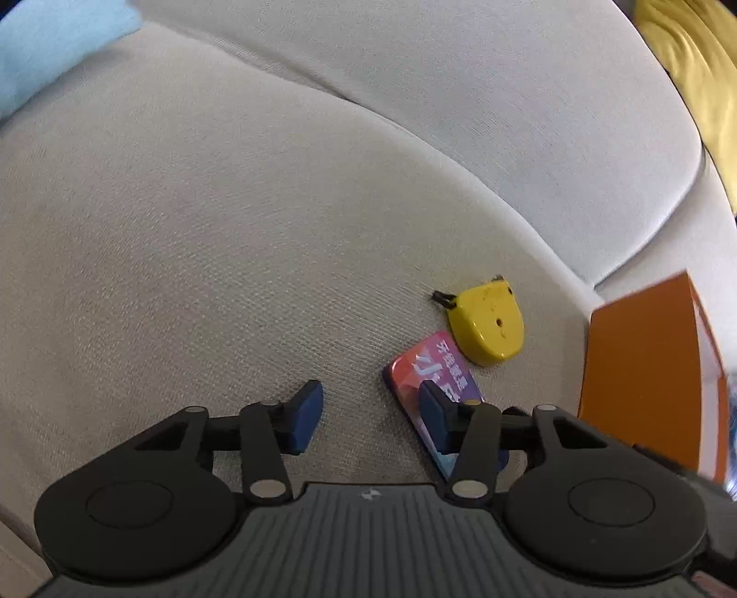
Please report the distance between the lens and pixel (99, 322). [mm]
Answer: about 101 millimeters
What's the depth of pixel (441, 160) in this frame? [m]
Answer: about 0.253 meters
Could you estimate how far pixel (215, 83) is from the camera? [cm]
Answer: about 16.7 centimeters
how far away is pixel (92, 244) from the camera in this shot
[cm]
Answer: about 10.7 centimeters
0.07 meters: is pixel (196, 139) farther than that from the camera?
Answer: yes
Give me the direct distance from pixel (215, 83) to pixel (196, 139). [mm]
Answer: about 57 millimeters
